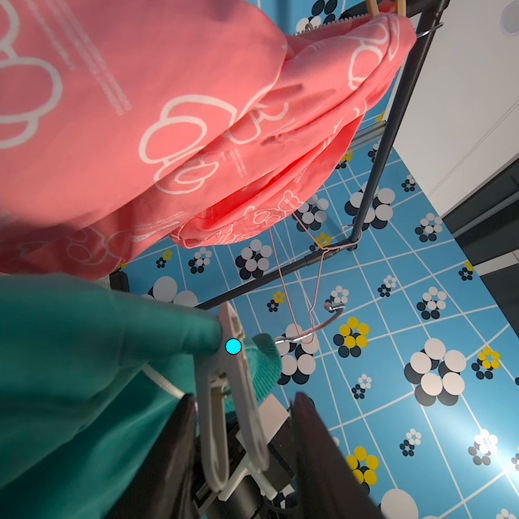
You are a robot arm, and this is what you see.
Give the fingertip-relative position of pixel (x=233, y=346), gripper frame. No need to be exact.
left by 2 millimeters, up by 8 millimeters and forward by 18 millimeters
